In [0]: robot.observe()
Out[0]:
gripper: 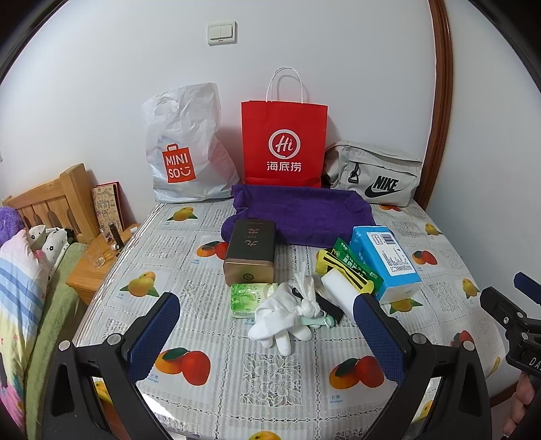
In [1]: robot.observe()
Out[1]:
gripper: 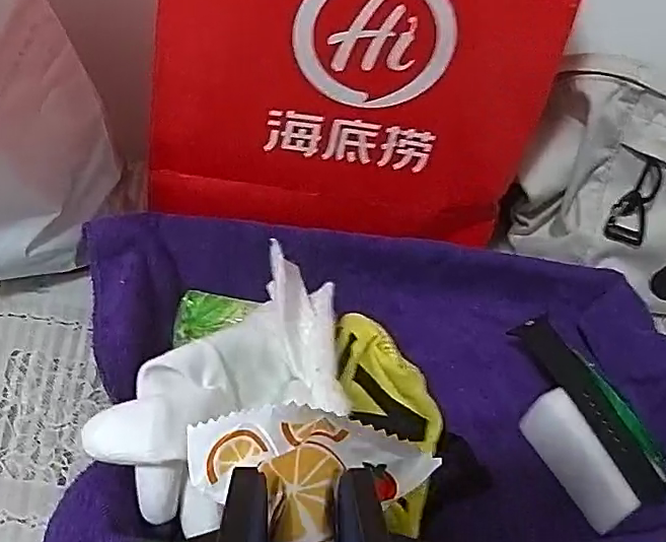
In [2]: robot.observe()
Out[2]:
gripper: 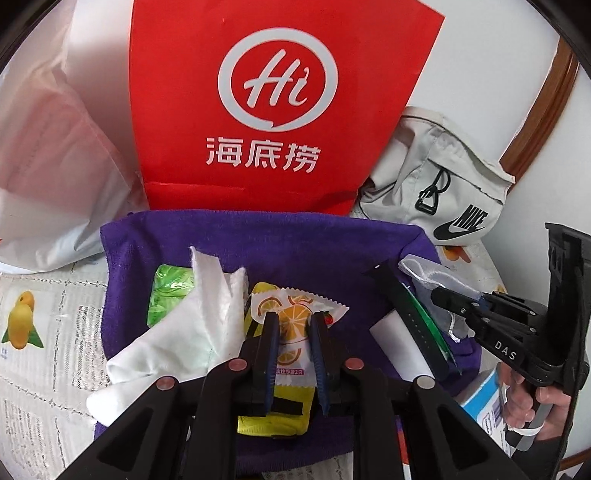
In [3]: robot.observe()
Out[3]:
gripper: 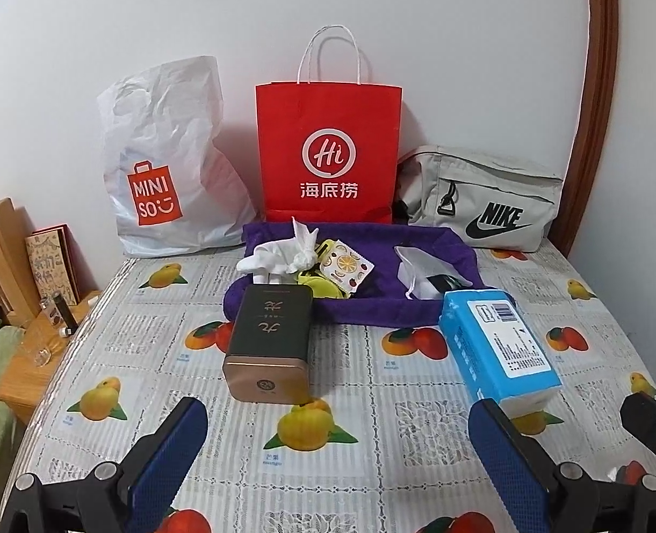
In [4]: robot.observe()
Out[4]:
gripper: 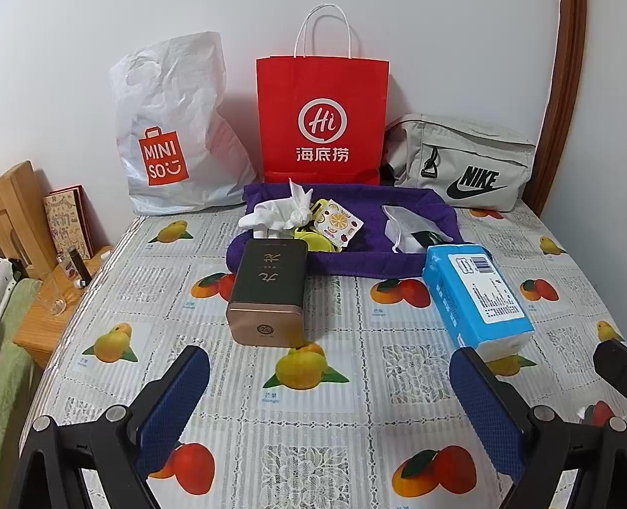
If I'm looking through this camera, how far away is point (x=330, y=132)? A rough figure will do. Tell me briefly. The camera depth at point (x=330, y=132) is 514mm.
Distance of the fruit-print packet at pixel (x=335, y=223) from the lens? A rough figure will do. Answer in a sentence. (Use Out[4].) Seen from the camera, the fruit-print packet at pixel (x=335, y=223) lies at a depth of 458mm.
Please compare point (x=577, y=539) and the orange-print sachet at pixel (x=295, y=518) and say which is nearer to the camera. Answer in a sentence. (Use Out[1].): Looking at point (x=577, y=539) and the orange-print sachet at pixel (x=295, y=518), the camera sits closer to the orange-print sachet at pixel (x=295, y=518).
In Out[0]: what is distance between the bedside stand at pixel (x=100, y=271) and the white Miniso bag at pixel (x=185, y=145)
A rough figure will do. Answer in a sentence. The Euclidean distance from the bedside stand at pixel (x=100, y=271) to the white Miniso bag at pixel (x=185, y=145) measures 538mm.
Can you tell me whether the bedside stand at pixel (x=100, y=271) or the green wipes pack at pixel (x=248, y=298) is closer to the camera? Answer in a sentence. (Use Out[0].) Between the green wipes pack at pixel (x=248, y=298) and the bedside stand at pixel (x=100, y=271), the nearer to the camera turns out to be the green wipes pack.
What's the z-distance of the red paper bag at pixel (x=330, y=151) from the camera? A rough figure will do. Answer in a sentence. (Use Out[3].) The camera is separated from the red paper bag at pixel (x=330, y=151) by 514mm.
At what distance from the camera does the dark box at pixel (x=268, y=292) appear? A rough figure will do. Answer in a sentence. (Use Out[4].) The camera is separated from the dark box at pixel (x=268, y=292) by 312mm.
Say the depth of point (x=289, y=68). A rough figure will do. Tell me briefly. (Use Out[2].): Along the camera's viewing axis, point (x=289, y=68) is 132mm out.
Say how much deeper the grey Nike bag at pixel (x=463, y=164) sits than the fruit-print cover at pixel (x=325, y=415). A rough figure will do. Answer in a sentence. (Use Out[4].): The grey Nike bag at pixel (x=463, y=164) is more remote from the camera than the fruit-print cover at pixel (x=325, y=415) by 262mm.
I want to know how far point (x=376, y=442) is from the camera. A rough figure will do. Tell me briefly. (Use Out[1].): Point (x=376, y=442) appears at a camera distance of 147mm.
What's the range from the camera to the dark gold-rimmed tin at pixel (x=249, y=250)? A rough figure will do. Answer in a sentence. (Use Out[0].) The dark gold-rimmed tin at pixel (x=249, y=250) is at a depth of 334mm.
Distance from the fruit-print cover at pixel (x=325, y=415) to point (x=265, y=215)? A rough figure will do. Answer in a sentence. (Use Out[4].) As the crow flies, point (x=265, y=215) to the fruit-print cover at pixel (x=325, y=415) is 275mm.
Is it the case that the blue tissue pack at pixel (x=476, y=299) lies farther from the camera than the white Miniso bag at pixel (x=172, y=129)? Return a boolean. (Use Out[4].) False
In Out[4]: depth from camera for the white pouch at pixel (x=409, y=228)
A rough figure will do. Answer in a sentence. Along the camera's viewing axis, the white pouch at pixel (x=409, y=228) is 445mm out.
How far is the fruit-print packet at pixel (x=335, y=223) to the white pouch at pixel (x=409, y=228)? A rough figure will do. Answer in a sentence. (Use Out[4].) The vector from the fruit-print packet at pixel (x=335, y=223) to the white pouch at pixel (x=409, y=228) has a length of 114mm.
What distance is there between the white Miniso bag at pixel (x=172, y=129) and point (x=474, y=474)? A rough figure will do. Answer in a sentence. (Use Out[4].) A straight line from the white Miniso bag at pixel (x=172, y=129) to point (x=474, y=474) would be 596mm long.
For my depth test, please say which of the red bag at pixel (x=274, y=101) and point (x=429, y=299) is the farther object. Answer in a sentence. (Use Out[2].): Given the red bag at pixel (x=274, y=101) and point (x=429, y=299), the farther one from the lens is point (x=429, y=299).
